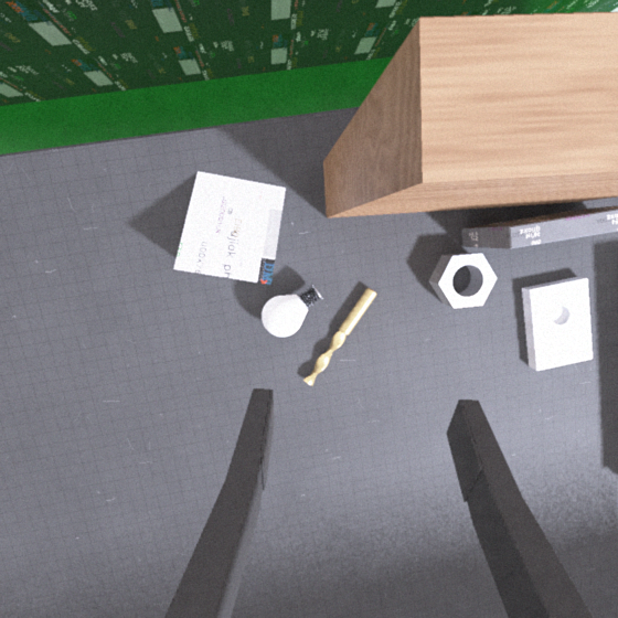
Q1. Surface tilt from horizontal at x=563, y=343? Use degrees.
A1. 0

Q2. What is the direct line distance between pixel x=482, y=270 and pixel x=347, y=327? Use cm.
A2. 10.9

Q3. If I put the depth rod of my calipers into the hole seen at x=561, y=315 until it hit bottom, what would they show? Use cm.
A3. 0.5

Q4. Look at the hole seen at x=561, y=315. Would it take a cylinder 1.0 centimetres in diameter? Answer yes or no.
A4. Yes.

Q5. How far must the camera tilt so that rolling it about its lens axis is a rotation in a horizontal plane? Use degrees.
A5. 11

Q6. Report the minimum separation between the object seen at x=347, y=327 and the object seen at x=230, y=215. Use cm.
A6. 6.5

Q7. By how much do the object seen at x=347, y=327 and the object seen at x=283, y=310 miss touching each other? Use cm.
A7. 2.7

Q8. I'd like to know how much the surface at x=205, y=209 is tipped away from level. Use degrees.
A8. 30

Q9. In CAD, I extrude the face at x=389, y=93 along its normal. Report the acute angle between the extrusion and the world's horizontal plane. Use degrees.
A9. 0

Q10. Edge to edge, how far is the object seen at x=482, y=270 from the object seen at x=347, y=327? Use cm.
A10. 4.4

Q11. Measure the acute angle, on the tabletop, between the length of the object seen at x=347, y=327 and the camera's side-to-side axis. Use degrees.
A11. 56

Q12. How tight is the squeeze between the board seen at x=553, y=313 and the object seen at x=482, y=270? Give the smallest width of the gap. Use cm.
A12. 3.5

